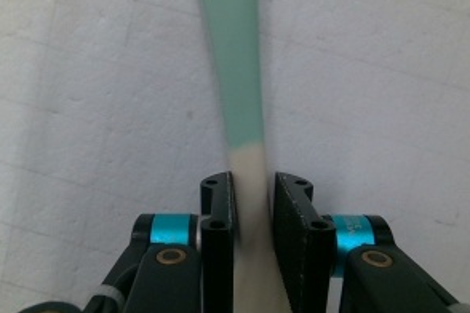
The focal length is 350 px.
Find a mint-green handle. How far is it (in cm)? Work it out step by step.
Location: (242, 61)
Endpoints: (216, 71), (259, 69)
Size in pixels = √((259 − 216)² + (71 − 69)²) = 43 px
True size ≈ 1.3 cm
Distance from the camera = focal length × true size ÷ size in pixels = 350 × 1.3 ÷ 43 = 10.6 cm
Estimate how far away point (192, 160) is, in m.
0.109
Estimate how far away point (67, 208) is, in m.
0.112
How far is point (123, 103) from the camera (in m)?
0.107
